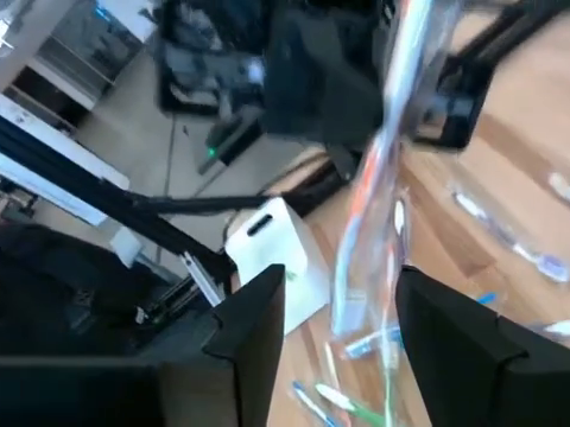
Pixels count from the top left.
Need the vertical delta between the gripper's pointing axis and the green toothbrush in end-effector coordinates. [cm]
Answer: 31.8cm down.
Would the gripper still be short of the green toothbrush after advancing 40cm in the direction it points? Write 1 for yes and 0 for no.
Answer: 0
